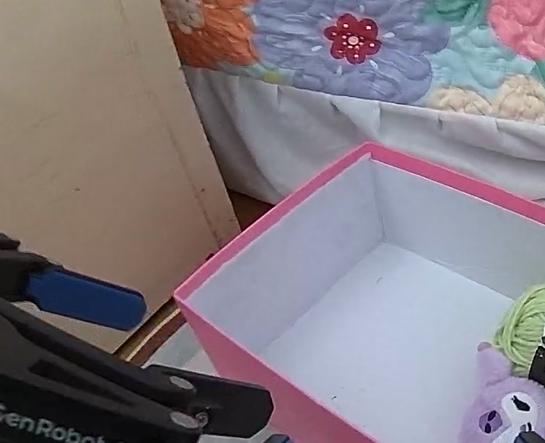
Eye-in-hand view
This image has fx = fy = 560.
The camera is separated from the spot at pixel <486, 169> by 47 centimeters.
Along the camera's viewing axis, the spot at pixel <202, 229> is 54 centimeters out.
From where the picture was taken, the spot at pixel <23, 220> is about 42 centimeters away.
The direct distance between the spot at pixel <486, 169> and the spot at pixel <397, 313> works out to 15 centimeters.
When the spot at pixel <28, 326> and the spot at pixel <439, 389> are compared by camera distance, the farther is the spot at pixel <439, 389>.
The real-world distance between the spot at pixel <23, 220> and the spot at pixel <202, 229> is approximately 18 centimeters.
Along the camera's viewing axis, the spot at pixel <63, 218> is 44 centimeters out.
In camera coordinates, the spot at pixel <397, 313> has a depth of 45 centimeters.
